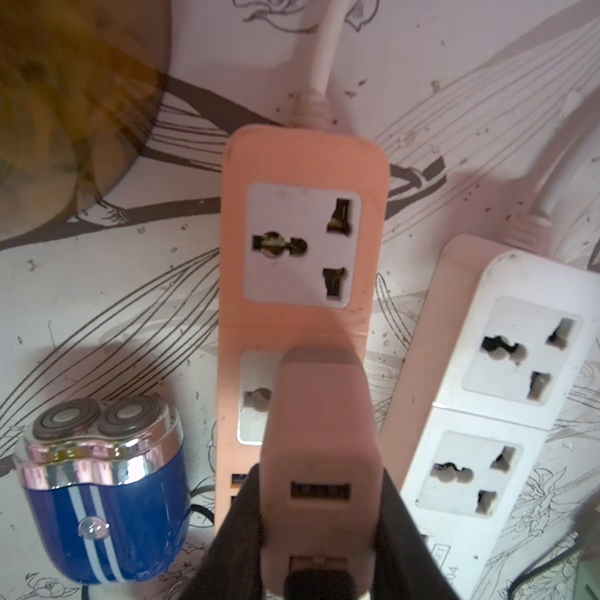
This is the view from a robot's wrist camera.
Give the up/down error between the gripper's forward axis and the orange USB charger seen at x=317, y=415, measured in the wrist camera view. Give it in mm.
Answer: Target offset 30 millimeters up.
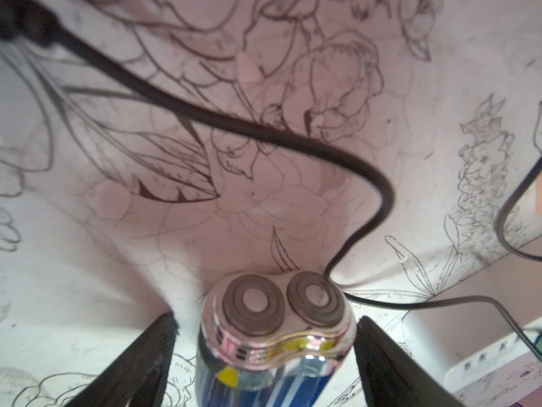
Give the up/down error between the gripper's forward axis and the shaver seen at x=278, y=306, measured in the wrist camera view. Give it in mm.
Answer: Target offset 23 millimeters up.
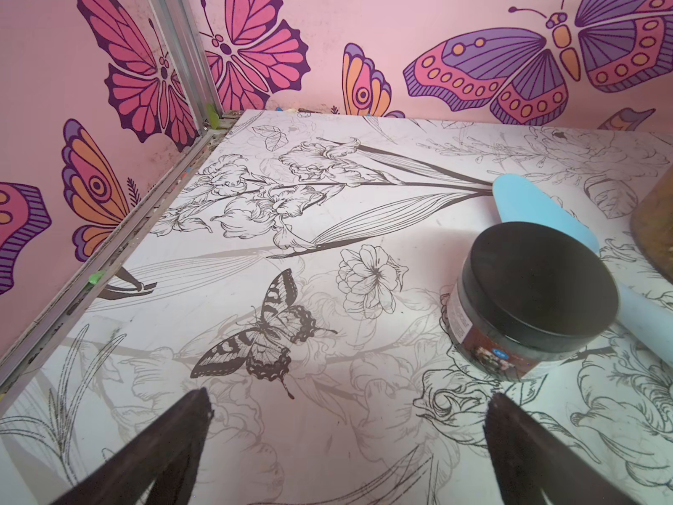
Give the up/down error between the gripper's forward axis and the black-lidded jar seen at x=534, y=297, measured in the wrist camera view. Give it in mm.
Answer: Target offset 7 millimeters up.
